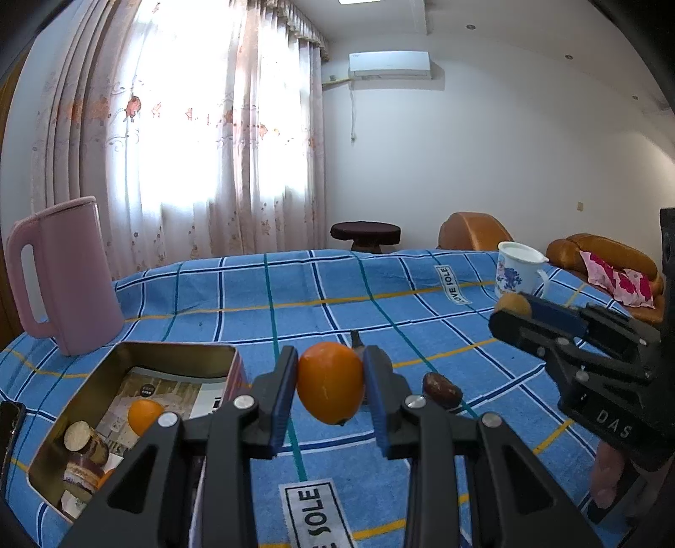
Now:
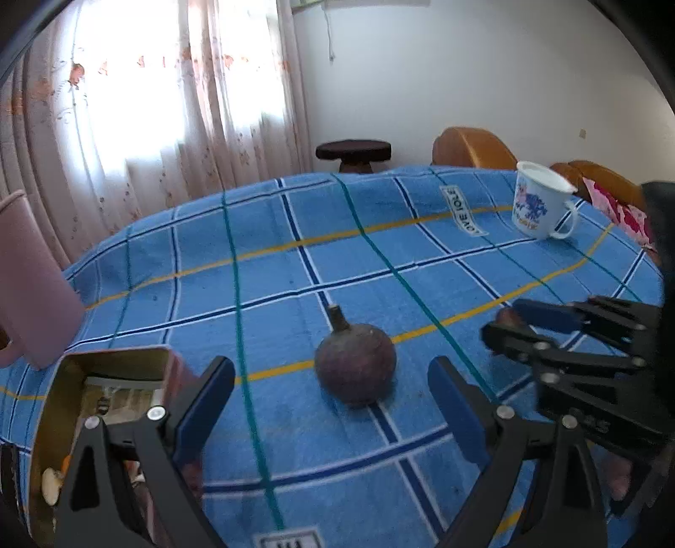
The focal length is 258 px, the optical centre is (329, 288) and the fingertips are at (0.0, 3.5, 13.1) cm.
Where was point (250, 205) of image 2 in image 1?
[286, 267]
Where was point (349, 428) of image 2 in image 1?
[357, 415]
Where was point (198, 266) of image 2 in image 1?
[240, 307]
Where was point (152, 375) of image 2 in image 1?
[202, 374]
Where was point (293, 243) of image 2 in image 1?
[318, 301]
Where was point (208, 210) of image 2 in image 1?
[251, 265]
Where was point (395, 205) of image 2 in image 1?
[398, 279]
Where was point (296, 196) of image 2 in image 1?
[323, 265]
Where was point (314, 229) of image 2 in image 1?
[335, 292]
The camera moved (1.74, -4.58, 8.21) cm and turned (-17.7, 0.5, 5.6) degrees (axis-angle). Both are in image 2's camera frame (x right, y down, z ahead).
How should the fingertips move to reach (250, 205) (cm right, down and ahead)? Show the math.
Match in image 1: (286, 267)
Lens distortion: too large to triangulate
Estimated depth ≈ 30.2 cm
Right of the camera ≈ -10.0 cm
Down from the camera ≈ -10.4 cm
From the fingertips = (right, down, depth) - fingertips = (-10.0, -10.4, 30.2) - (0.0, 3.5, 13.1) = (-10.0, -13.9, 17.1) cm
Between the fingers? no
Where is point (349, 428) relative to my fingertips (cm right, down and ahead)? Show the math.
Match in image 1: (357, 415)
Lens distortion: large, but it mostly cancels out here
Corrected for the turn = (357, 415) rotated by (17.7, -0.5, -5.6) degrees = (360, 324)
Disparity in y = 324 - 428 = -104 px
Pixels from centre = 324 - 288 = 36 px
Depth = (focal length × move down - pixels from centre × move ahead) / disparity = (258 × (-4.58) - 36 × 8.21) / (-104) = (-1181.64 - 295.56) / (-104) = -1477.2 / (-104) = 14.2 cm
Right of the camera ≈ 1.2 cm
Down from the camera ≈ 8.6 cm
From the fingertips = (right, down, depth) - fingertips = (1.2, 8.6, 14.2) - (0.0, 3.5, 13.1) = (1.2, 5.1, 1.1) cm
Between the fingers? no
